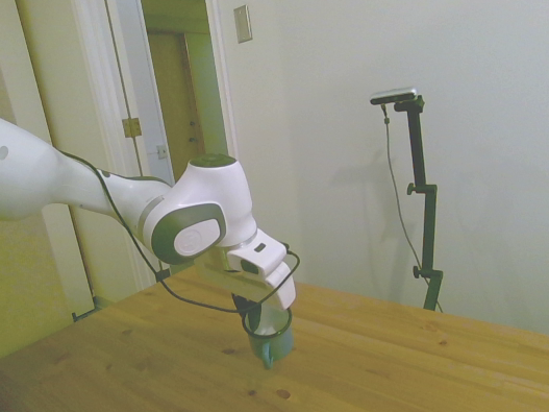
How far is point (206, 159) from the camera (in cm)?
59.2
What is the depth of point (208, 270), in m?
0.734
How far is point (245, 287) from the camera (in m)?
0.691
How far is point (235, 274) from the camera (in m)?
0.693
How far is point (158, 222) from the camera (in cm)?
54.5
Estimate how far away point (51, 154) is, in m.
0.454
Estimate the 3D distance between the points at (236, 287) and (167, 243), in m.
0.198
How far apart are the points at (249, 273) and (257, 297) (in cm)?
6.0
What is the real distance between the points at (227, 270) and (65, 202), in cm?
26.3
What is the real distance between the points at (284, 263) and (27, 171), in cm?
38.1
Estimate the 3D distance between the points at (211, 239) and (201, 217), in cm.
3.9
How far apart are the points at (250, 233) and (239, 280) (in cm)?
9.9
